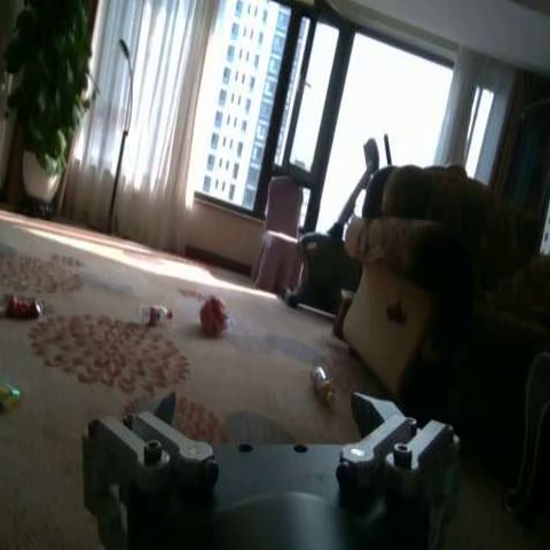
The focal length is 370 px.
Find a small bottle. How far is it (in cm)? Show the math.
Position in the image: (321, 378)
Endpoints: (316, 367), (328, 403)
Size in the image = sqrt((328 - 316)**2 + (403 - 367)**2) = 38 px
Real size ~ 16.5 cm
Depth = focal length * real size / size in the image = 370 * 16.5 / 38 = 160.7 cm
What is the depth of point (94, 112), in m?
3.845
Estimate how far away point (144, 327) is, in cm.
166.8
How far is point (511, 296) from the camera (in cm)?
197.0
